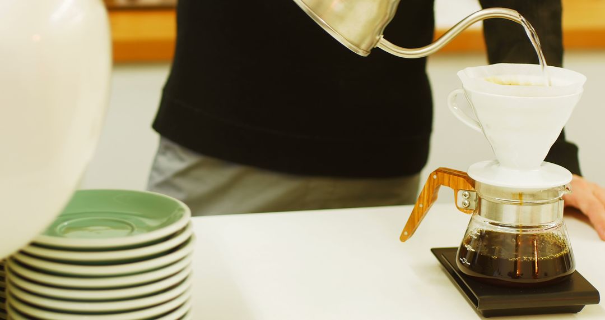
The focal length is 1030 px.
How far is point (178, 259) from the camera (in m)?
0.826
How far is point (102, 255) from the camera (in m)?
0.796
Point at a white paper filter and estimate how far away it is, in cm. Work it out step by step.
Position in the image: (521, 80)
Opposite edges: (458, 75), (585, 81)
Span in the image = sqrt((585 - 458)**2 + (81 - 75)**2) = 127 px
Actual span ~ 12.0 cm
Depth = focal length * actual span / span in the image = 1030 * 12.0 / 127 = 97.3 cm
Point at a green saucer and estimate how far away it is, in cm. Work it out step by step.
Position in the image: (115, 220)
Opposite edges: (34, 241), (190, 211)
Span in the image = sqrt((190 - 34)**2 + (241 - 211)**2) = 159 px
Actual span ~ 13.4 cm
Depth = focal length * actual span / span in the image = 1030 * 13.4 / 159 = 86.8 cm
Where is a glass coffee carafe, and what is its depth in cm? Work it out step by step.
Position in the image: (504, 231)
Opposite edges: (422, 192), (574, 264)
Span in the image = sqrt((574 - 422)**2 + (264 - 192)**2) = 168 px
Actual span ~ 15.9 cm
Depth = focal length * actual span / span in the image = 1030 * 15.9 / 168 = 97.5 cm
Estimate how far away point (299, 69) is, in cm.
137.3
